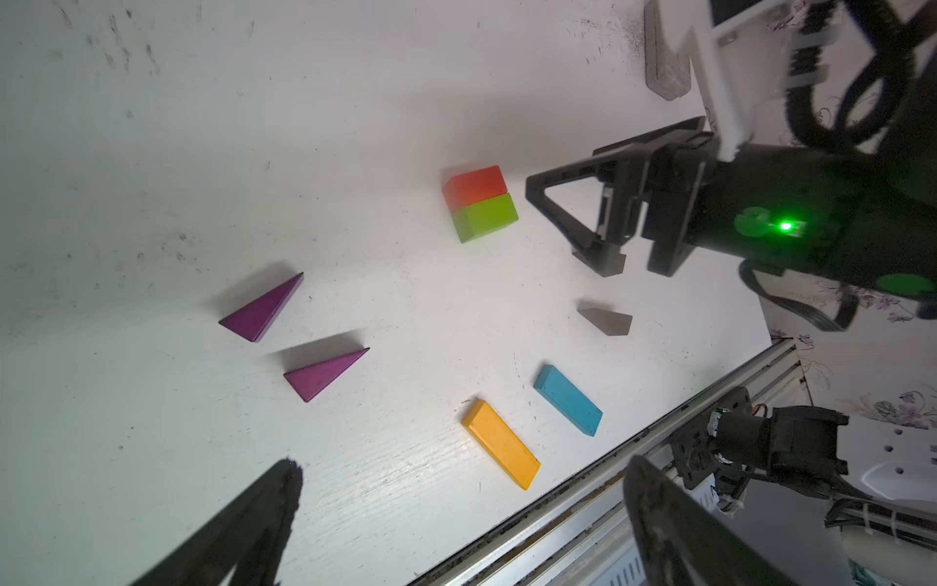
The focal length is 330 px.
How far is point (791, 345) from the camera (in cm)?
63.3
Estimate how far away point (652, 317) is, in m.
0.469
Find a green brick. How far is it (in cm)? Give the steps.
Location: (486, 216)
Endpoints: (455, 227), (513, 206)
Size in the image = sqrt((513 - 455)^2 + (227 - 206)^2) = 62 px
True size: about 6.5 cm
Depth = focal length * true size / size in the image = 330 * 6.5 / 62 = 34.6 cm
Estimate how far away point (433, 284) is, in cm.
32.9
